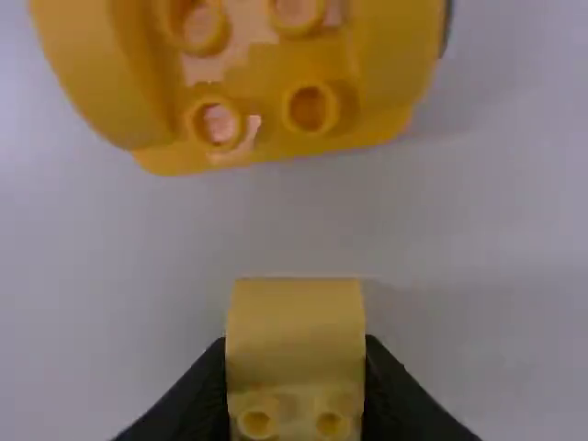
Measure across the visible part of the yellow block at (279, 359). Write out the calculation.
Physical size ≈ 3.1 cm
Edges: (225, 359), (365, 359)
Size in the image = 365 − 225 = 140 px
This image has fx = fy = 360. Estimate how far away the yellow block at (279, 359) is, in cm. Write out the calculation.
Depth = focal length × physical size ÷ size in the image = 360 × 3.1 ÷ 140 = 8.0 cm
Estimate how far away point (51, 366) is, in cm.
10.9
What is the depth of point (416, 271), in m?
0.092
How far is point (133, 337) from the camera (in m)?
0.103
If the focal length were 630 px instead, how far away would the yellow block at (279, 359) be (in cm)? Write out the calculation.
Depth = focal length × physical size ÷ size in the image = 630 × 3.1 ÷ 140 = 13.9 cm
